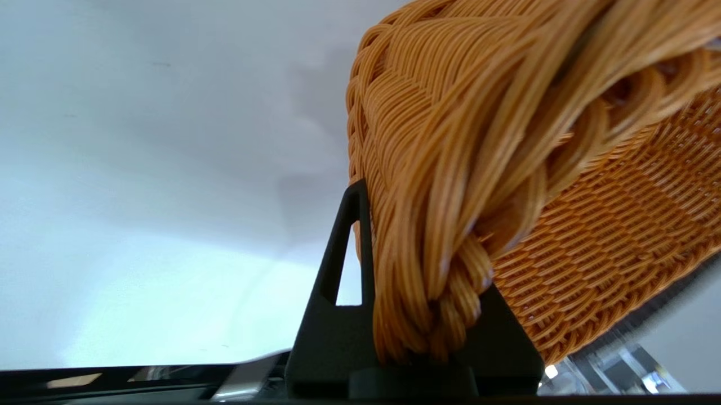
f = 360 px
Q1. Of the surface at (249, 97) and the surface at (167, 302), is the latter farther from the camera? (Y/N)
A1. Y

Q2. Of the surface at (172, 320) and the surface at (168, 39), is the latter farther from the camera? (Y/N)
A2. N

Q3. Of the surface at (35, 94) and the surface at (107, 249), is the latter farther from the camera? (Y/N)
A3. Y

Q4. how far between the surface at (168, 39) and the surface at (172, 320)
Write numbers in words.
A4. eight inches

